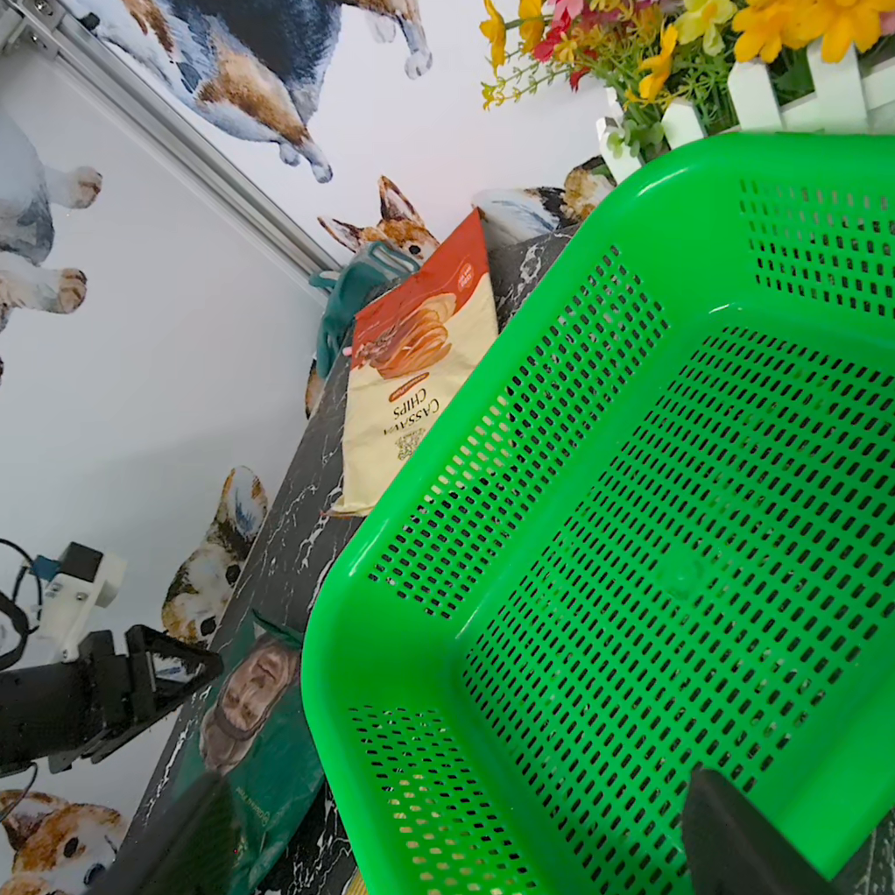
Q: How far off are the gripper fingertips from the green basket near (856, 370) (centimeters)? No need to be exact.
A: About 32 centimeters.
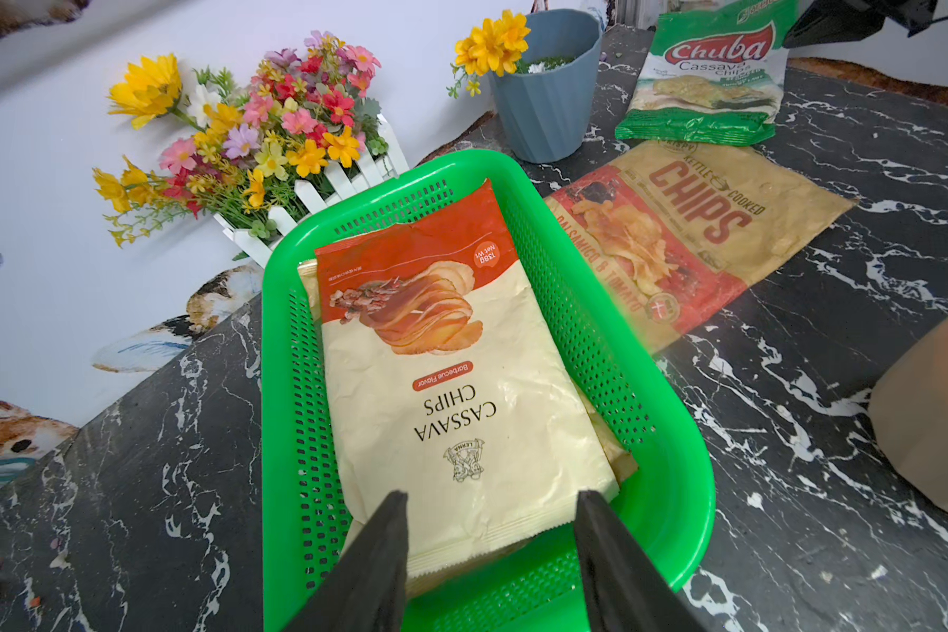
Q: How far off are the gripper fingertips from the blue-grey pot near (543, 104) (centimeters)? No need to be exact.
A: About 41 centimeters.
